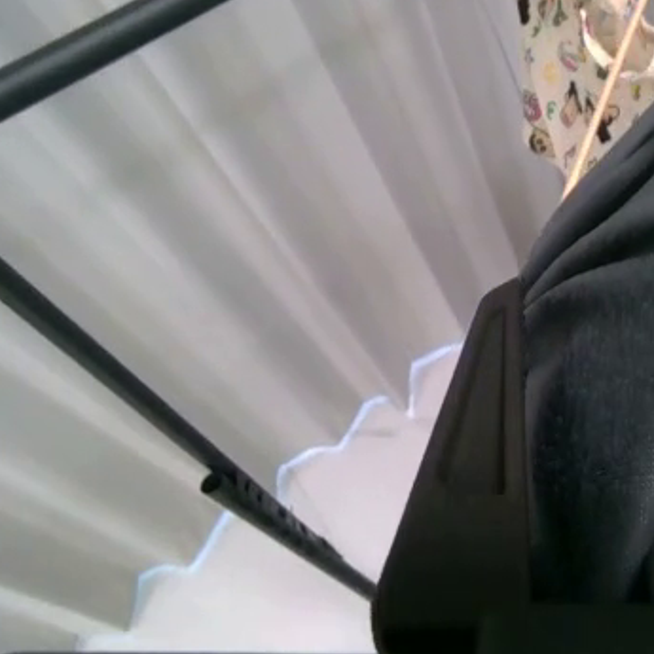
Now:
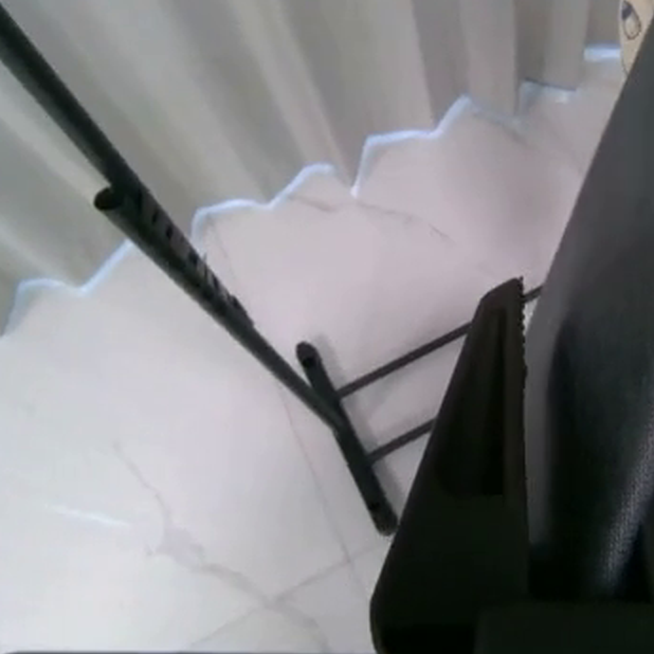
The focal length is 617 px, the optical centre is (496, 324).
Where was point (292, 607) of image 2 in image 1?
out of view
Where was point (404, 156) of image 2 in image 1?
[446, 368]
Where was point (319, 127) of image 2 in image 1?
[367, 367]
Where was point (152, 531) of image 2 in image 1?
out of view
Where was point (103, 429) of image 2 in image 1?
out of view
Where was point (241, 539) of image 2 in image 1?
out of view
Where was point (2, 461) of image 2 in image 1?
out of view
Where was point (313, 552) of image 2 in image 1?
out of view
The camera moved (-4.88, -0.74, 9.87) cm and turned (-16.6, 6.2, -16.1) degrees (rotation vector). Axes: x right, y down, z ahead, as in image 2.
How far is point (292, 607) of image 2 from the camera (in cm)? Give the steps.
Same point in image 1: out of view, so can't triangulate
Depth by eye ≈ 105.6 cm
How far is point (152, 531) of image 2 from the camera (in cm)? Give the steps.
Same point in image 1: out of view, so can't triangulate
Depth by eye ≈ 111.2 cm
